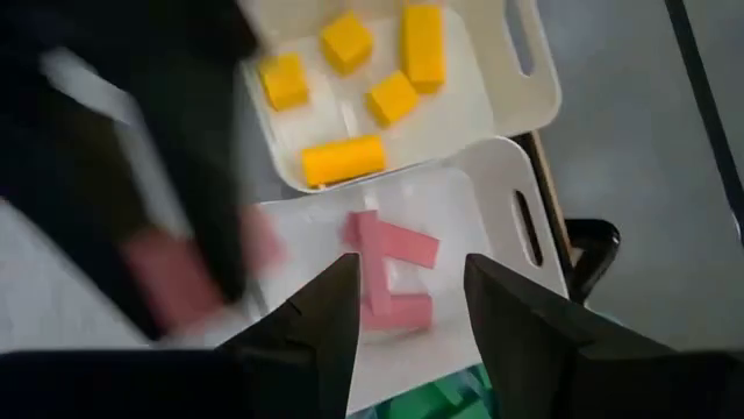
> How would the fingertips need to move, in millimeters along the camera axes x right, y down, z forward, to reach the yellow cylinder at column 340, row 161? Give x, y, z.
(-34, -56, 175)
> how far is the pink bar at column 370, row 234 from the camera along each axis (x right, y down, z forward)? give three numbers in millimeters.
(-1, 18, 298)
